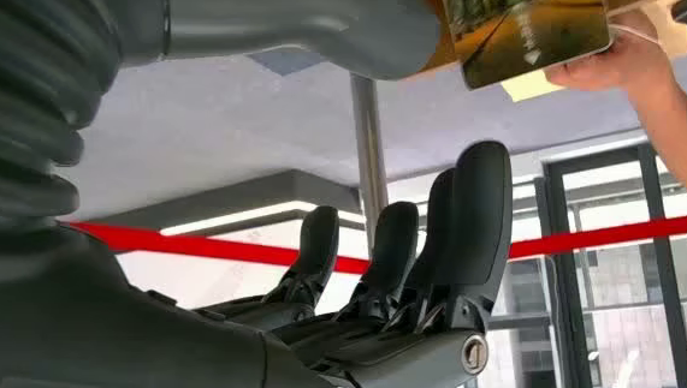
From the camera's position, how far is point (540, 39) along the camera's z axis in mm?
176

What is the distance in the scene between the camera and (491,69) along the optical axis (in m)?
0.186

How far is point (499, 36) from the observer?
18.3 centimetres

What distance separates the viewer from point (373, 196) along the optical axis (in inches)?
59.30

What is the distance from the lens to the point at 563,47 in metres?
0.172

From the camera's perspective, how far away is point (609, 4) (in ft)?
0.546

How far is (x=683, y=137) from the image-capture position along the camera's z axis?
1.639ft

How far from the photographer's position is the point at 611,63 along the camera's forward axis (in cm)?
41.4
